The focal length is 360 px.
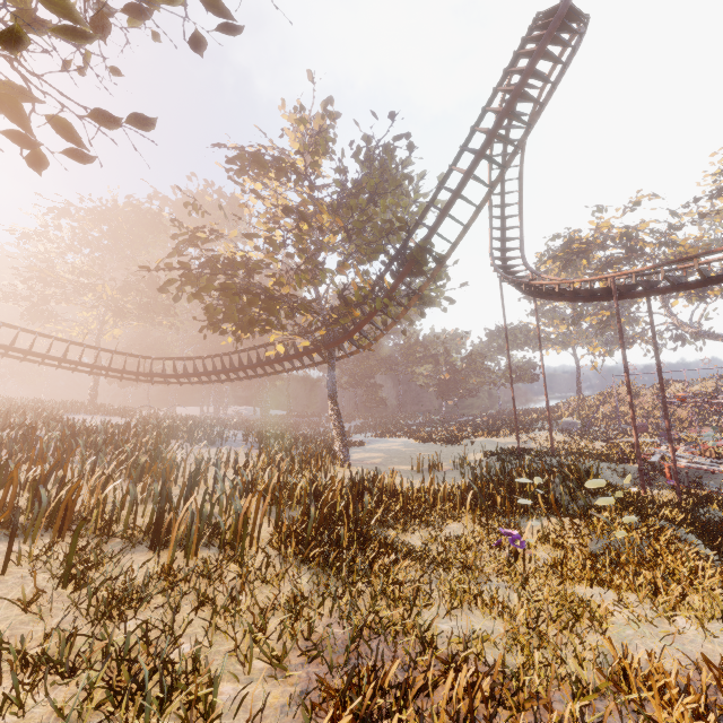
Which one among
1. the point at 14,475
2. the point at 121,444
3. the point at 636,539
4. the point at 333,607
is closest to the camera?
the point at 333,607

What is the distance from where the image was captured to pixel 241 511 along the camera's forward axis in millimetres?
6836

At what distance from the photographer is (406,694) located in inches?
130

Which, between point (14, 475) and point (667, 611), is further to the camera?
point (14, 475)

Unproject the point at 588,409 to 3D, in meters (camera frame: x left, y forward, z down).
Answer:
(-32.21, 51.41, 6.83)

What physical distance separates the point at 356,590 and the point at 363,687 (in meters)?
2.44

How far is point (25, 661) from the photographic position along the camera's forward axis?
339 cm

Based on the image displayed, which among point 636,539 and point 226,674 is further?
point 636,539

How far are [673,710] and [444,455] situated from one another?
2275 centimetres

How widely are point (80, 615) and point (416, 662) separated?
4.00m

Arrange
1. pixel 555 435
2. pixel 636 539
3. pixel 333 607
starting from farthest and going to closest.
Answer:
pixel 555 435, pixel 636 539, pixel 333 607

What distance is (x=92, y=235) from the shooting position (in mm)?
39906

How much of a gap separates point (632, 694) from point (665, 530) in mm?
7441

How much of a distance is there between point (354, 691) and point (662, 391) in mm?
18197

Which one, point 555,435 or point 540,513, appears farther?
point 555,435

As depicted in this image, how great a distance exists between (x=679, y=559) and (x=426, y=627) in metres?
5.76

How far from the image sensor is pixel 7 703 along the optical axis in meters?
2.97

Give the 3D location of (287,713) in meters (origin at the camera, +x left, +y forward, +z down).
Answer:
(0.63, 3.09, 3.00)

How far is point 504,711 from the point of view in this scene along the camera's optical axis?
3.47 meters

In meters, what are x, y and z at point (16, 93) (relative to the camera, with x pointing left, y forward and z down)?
(4.73, 4.96, -3.68)

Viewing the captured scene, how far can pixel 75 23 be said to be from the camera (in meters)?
3.69

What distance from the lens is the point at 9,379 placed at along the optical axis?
5866 cm

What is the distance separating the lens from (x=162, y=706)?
3.02 m
